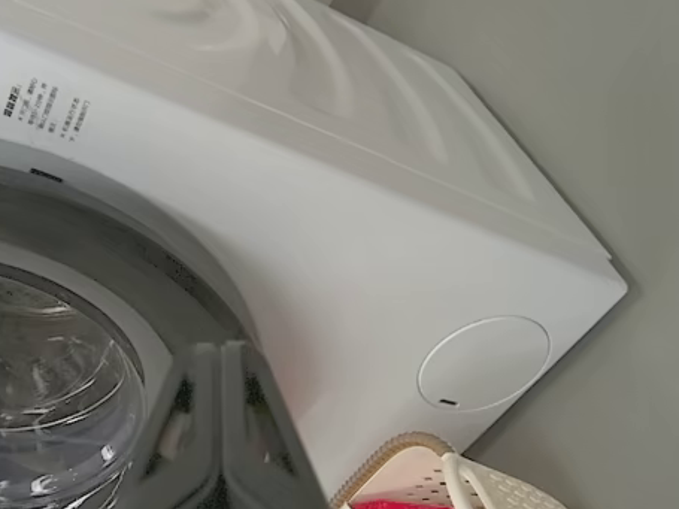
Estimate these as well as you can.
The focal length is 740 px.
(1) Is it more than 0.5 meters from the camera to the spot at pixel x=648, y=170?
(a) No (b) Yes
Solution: (b) Yes
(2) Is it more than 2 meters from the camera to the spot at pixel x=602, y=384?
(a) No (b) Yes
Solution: (a) No
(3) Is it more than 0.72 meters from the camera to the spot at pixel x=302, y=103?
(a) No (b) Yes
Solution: (a) No
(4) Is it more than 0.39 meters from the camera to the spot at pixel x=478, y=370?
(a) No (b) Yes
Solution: (b) Yes
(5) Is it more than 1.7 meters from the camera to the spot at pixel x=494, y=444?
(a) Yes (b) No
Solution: (b) No
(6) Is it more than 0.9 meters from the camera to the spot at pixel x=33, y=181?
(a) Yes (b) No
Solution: (b) No
